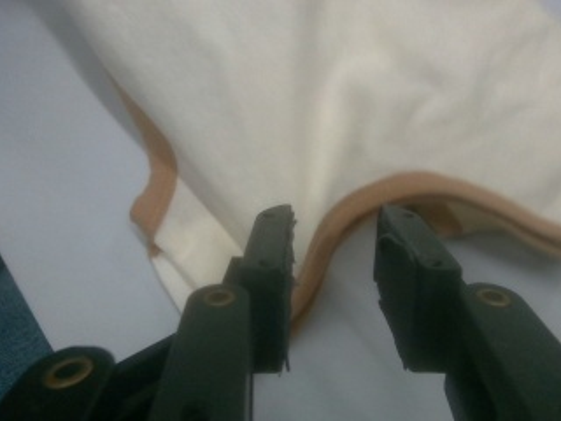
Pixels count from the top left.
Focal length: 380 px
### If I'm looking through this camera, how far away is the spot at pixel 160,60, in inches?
I'd say 6.7 inches.

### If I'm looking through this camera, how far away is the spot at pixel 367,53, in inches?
I'd say 7.0 inches.

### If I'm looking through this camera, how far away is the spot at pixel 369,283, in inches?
I'd say 5.4 inches.

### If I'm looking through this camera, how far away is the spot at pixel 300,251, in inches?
I'd say 5.4 inches.

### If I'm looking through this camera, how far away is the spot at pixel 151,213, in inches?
I'd say 6.0 inches.

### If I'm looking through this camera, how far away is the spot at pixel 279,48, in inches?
I'd say 6.9 inches.

